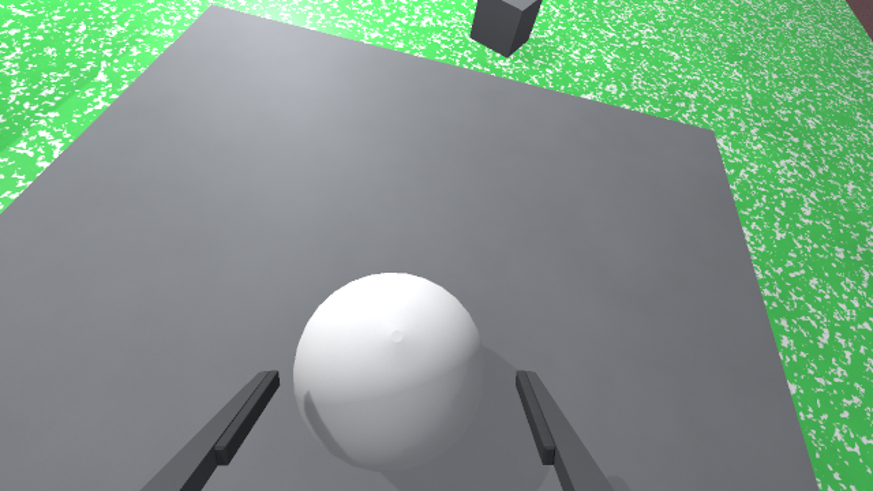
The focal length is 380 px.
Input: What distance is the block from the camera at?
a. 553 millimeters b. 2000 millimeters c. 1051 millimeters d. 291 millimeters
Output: d. 291 millimeters
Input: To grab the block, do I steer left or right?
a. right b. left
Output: a. right
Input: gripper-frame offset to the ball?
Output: Left: 2 millimeters, up: 2 millimeters, back: 0 millimeters.
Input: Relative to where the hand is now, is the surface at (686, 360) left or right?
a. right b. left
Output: a. right
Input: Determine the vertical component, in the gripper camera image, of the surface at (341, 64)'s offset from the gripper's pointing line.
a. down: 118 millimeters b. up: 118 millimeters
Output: b. up: 118 millimeters
